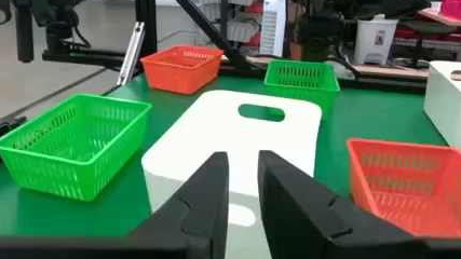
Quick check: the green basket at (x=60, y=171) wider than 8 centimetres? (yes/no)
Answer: yes
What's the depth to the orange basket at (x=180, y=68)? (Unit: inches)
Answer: roughly 24.0 inches
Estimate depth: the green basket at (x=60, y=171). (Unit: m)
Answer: roughly 0.339 metres
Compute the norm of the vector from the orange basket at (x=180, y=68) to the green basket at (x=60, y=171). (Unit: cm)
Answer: roughly 31.4 centimetres
